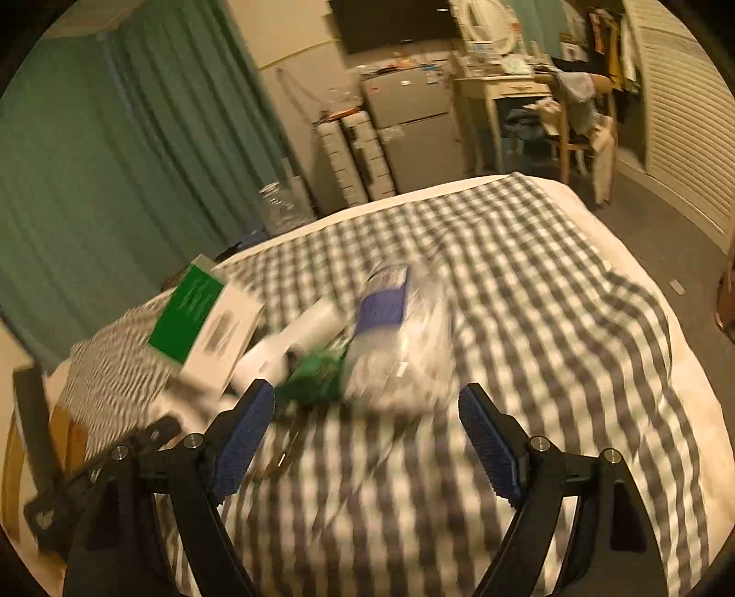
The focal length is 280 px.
How far does the camera sit from the spot at pixel (399, 331)? -> 0.141m.
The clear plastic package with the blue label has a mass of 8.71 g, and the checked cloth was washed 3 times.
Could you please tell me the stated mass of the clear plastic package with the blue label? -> The stated mass of the package is 8.71 g.
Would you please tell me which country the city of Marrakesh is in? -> Marrakesh is in Morocco.
Straight-line distance, the surface at (183, 363) to the surface at (332, 98)? -> 1.515m.
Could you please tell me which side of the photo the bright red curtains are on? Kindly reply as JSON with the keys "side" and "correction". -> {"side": "left", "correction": "The curtains are green, not bright red."}
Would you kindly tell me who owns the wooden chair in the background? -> Sorry, I can't tell.
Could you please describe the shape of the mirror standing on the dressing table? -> It's oval.
What distance separates the surface at (183, 363) from the camera? -> 0.174m.
